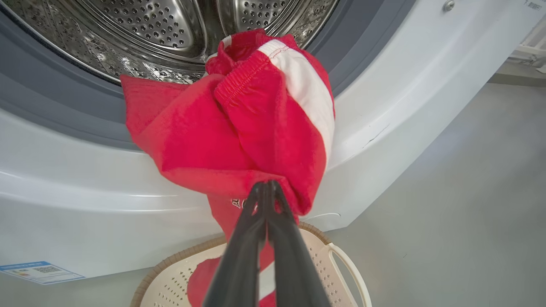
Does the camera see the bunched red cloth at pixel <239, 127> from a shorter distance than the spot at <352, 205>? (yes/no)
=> yes
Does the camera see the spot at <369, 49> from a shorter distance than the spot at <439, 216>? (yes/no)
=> yes
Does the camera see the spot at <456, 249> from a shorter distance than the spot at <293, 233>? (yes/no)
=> no
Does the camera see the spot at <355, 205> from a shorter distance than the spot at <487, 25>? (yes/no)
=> no
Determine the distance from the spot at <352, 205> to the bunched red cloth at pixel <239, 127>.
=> around 32.4 centimetres
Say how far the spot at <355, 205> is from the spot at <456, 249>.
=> around 33.3 centimetres
